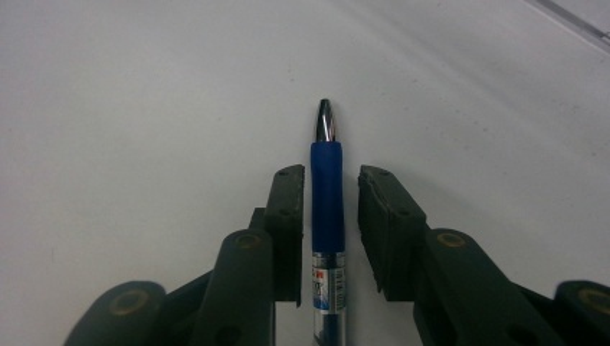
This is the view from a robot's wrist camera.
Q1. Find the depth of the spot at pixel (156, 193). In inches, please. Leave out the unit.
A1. 5.0

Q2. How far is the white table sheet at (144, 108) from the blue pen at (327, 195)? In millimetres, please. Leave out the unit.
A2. 88

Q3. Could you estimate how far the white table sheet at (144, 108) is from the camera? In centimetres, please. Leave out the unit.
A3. 12.9

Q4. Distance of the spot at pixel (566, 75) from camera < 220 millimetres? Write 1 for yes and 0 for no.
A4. 1

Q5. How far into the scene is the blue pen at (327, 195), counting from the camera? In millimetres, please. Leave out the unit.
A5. 94

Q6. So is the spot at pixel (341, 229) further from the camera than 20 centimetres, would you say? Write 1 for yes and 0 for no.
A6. 0

